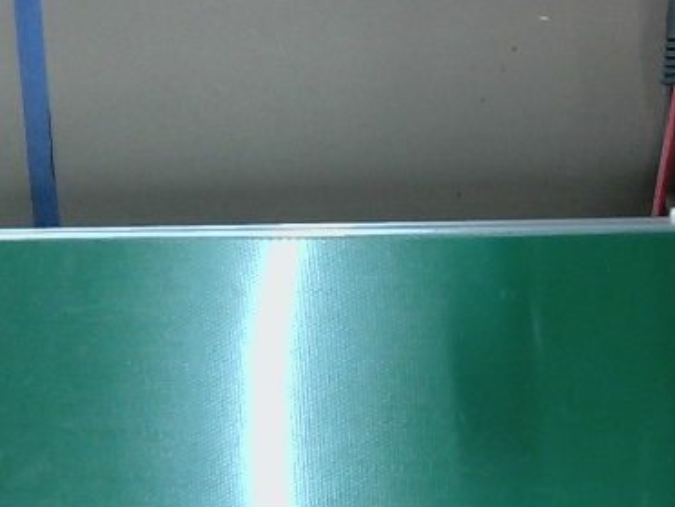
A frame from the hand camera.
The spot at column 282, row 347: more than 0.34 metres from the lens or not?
no
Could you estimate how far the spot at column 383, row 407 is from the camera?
0.193 metres
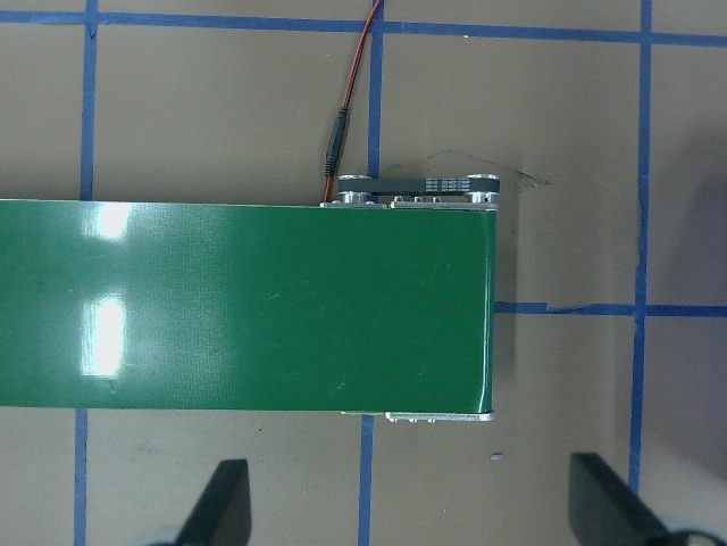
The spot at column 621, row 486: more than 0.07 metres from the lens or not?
yes
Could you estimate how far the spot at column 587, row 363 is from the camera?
0.459 metres
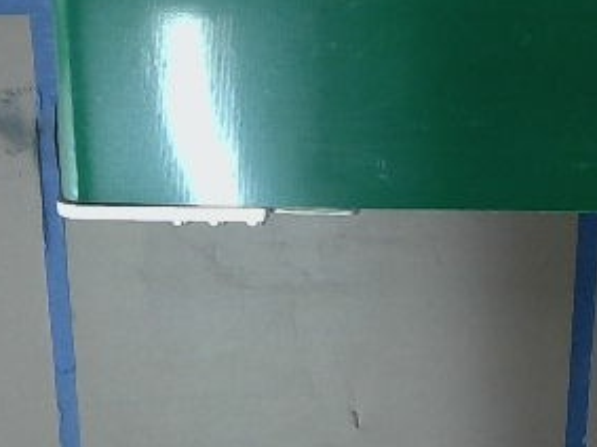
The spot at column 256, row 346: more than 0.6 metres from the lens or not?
no
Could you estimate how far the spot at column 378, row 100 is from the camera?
0.353 metres
